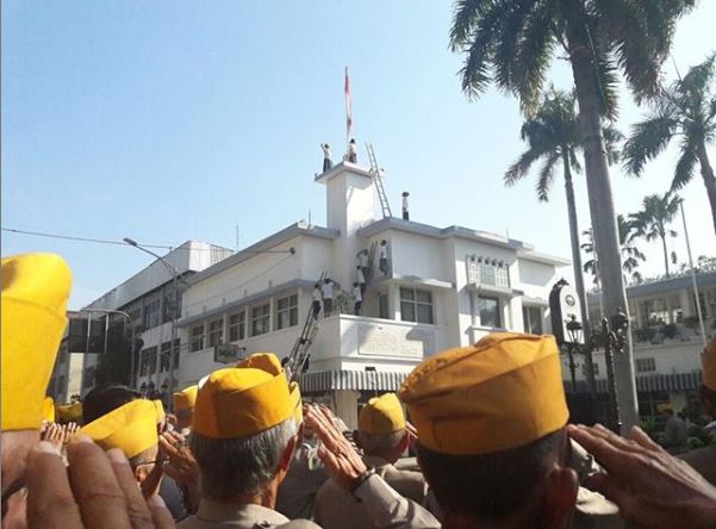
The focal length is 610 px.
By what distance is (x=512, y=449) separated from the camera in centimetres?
129

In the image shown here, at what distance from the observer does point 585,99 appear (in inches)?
526

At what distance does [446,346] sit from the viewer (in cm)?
2034

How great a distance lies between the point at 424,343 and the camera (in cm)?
2008

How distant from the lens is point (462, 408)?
52.1 inches

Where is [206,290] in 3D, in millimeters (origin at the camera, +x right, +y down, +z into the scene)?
(-6264, 1060, 25250)

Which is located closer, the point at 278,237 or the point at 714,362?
the point at 714,362

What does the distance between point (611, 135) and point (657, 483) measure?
24459 millimetres

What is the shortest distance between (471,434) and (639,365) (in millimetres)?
26942

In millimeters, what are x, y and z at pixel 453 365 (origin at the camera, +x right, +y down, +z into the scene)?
(221, 233, 1414)

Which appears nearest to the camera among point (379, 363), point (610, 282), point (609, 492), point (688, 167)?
point (609, 492)

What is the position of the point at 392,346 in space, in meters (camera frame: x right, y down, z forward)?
(1.08, 2.56, 19.11)

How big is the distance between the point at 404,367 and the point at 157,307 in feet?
54.0

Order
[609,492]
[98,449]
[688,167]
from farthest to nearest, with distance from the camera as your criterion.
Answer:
1. [688,167]
2. [609,492]
3. [98,449]

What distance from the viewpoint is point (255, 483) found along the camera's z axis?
1.99 meters

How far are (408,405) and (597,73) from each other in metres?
14.0

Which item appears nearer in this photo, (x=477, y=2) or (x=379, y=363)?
(x=477, y=2)

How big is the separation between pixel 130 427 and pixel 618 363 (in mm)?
11613

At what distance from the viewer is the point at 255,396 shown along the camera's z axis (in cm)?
211

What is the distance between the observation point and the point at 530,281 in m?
25.4

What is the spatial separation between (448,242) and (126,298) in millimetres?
21370

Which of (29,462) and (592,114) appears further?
(592,114)

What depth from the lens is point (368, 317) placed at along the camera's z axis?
19.8 metres
